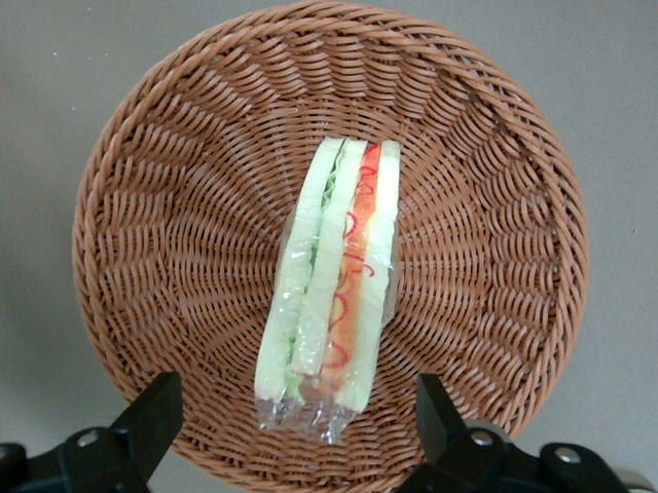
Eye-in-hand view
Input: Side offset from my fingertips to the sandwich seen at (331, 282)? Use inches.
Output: 0.5 in to the right
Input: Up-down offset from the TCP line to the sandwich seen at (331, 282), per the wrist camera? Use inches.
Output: 1.4 in up
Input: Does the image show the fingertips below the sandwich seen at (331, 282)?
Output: yes
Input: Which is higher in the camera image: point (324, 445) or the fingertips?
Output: the fingertips
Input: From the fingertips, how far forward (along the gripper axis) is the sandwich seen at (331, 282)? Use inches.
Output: 0.7 in
